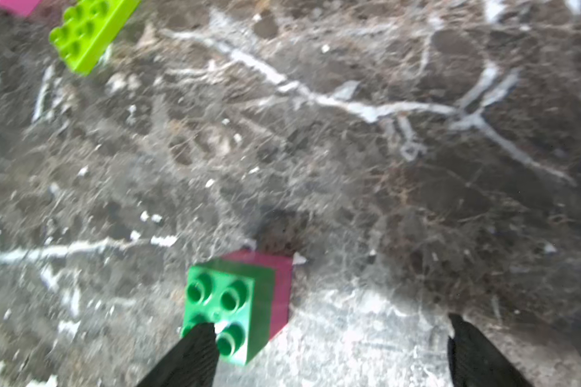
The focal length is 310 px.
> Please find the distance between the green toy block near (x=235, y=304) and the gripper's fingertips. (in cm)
Around 4.8 centimetres
